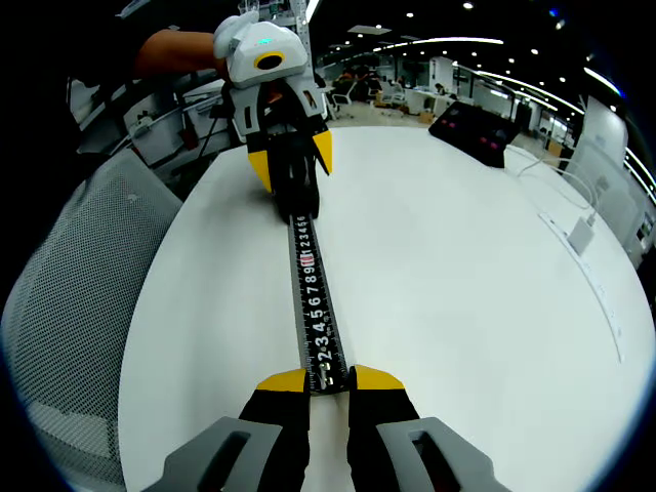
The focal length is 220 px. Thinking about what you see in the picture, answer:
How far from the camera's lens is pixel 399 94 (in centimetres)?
333.0

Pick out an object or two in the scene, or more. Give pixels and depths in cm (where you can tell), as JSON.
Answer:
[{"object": "blade", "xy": [310, 292], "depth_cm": 15.4}, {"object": "grey mesh chair", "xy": [72, 309]}]

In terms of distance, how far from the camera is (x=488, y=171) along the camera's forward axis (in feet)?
1.019

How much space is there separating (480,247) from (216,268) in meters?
0.264

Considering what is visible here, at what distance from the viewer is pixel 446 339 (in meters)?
0.130

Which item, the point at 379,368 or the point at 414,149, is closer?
the point at 379,368

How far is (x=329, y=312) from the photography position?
14.3cm

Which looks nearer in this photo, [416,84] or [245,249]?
[245,249]

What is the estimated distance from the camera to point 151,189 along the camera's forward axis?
256 millimetres

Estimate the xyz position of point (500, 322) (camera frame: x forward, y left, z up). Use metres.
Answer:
(0.131, -0.139, -0.050)

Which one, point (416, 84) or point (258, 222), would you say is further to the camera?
point (416, 84)

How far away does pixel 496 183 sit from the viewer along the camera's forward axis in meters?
0.280

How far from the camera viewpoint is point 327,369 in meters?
0.114

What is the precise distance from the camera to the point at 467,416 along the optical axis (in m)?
0.091

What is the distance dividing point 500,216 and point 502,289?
12.9 centimetres

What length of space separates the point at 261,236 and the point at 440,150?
391mm

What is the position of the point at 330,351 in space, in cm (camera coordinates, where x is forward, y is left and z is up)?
(12.2, 0.0, -5.4)
